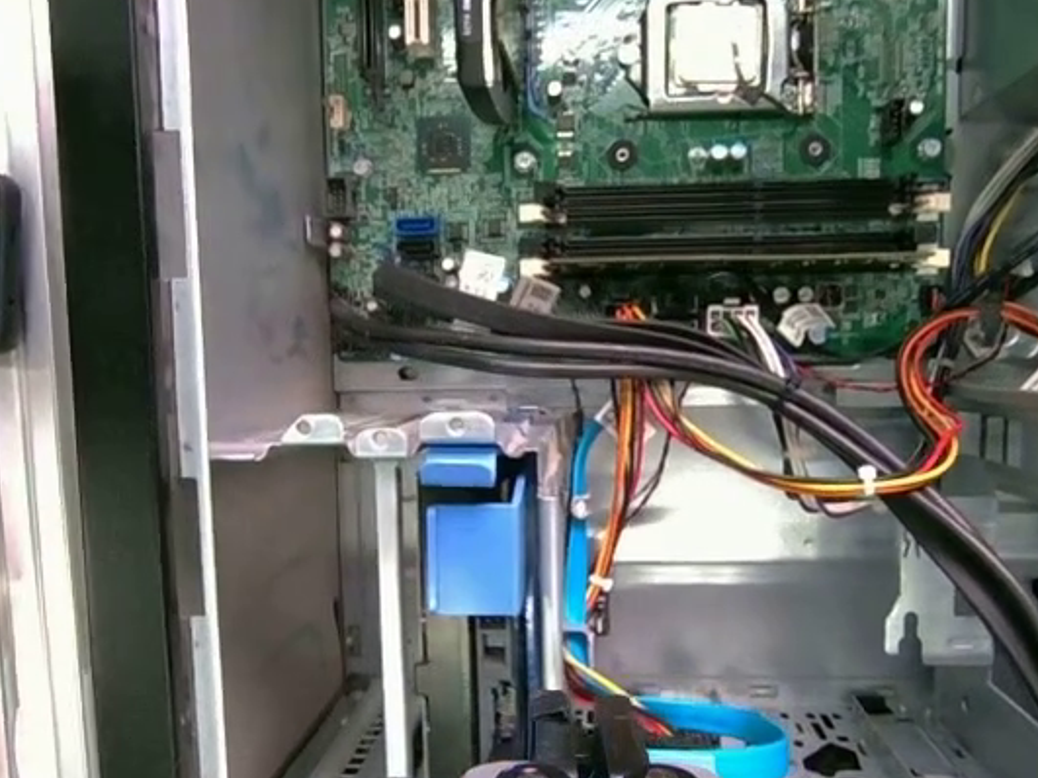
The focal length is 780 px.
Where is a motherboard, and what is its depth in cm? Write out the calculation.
Location: (681, 129)
Edges: (327, 148), (945, 148)
Size in the image = 945 - 327 = 618 px
Physical size ≈ 24.3 cm
Depth = focal length × physical size / size in the image = 780 × 24.3 / 618 = 30.7 cm
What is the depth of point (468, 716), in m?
0.188
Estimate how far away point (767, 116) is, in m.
0.299
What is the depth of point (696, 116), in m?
0.301
